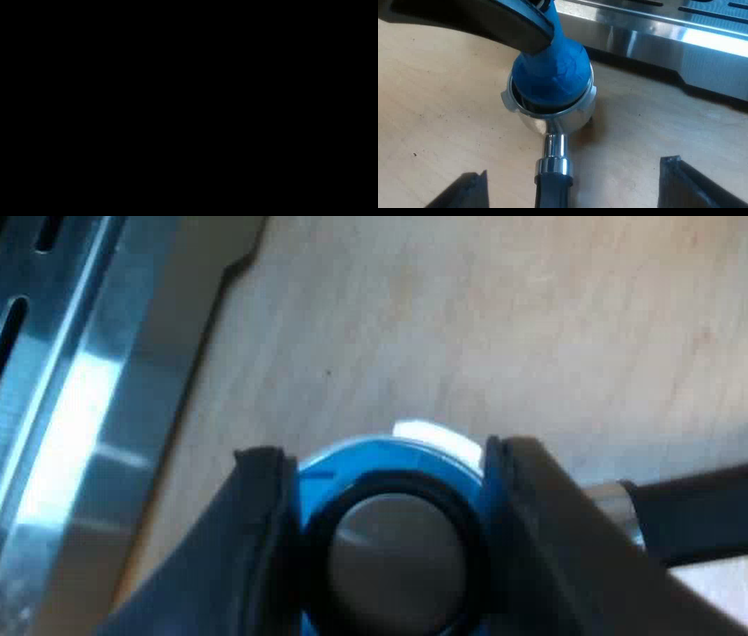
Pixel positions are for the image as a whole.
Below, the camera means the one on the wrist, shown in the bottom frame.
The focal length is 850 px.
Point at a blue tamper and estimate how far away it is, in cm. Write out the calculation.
Position in the image: (384, 545)
Endpoints: (304, 531), (478, 526)
Span in the image = √((478 − 304)² + (531 − 526)²) = 174 px
Real span ≈ 2.3 cm
Distance from the camera = focal length × real span / span in the image = 850 × 2.3 / 174 = 11.2 cm
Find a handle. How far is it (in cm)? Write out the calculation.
Position in the image: (728, 503)
Endpoints: (715, 472), (732, 557)
Span in the image = √((732 − 715)² + (557 − 472)²) = 87 px
Real span ≈ 2.0 cm
Distance from the camera = focal length × real span / span in the image = 850 × 2.0 / 87 = 19.5 cm
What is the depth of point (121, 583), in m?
0.245
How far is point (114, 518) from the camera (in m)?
0.216
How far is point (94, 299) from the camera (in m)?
0.209
